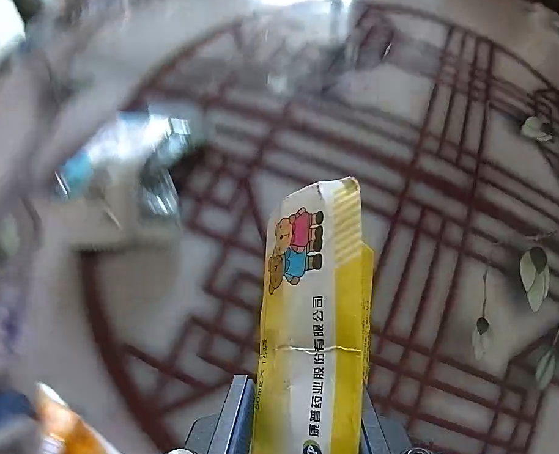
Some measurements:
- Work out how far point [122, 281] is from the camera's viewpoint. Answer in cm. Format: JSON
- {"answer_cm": 19.8}
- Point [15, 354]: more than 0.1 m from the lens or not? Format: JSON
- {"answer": true}
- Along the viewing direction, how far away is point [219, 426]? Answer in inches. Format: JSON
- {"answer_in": 3.4}
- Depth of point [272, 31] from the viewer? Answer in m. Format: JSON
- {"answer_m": 0.298}
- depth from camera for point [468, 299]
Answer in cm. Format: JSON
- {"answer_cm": 19.4}
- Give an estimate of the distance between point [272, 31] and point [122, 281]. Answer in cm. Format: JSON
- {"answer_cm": 23.9}
